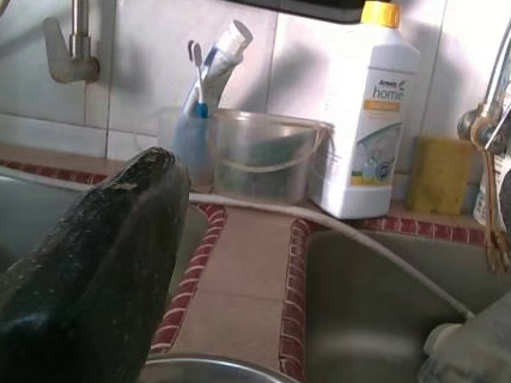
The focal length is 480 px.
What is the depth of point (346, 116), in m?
0.491
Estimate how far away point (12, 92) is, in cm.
57.7
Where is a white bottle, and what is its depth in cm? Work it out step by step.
Pixel: (373, 67)
Opposite edges: (343, 218), (387, 4)
Size in pixels = sqrt((387 - 343)^2 + (218 - 4)^2) = 218 px
Real size ≈ 22.3 cm
Depth = focal length * real size / size in pixels = 480 * 22.3 / 218 = 49.1 cm
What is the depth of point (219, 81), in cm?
50.9
